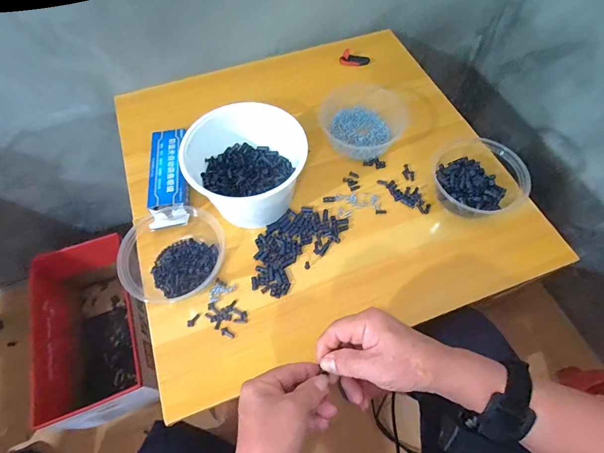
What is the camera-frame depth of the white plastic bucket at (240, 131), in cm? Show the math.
Opposite edges: (178, 157), (307, 157)
Physical size across the view ≈ 18.8 cm
Size in pixels = 307 − 178 = 129 px
Focal length ≈ 350 px
Depth = focal length × physical size ÷ size in pixels = 350 × 18.8 ÷ 129 = 51.0 cm
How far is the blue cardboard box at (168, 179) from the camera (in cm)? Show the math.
Opposite edges: (164, 130), (169, 227)
Physical size across the view ≈ 15.5 cm
Size in pixels = √((169 − 164)² + (227 − 130)²) = 97 px
Depth = focal length × physical size ÷ size in pixels = 350 × 15.5 ÷ 97 = 55.9 cm
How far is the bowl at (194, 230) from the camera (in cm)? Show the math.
Opposite edges: (117, 254), (224, 254)
Physical size across the view ≈ 15.0 cm
Size in pixels = 224 − 117 = 107 px
Depth = focal length × physical size ÷ size in pixels = 350 × 15.0 ÷ 107 = 49.1 cm
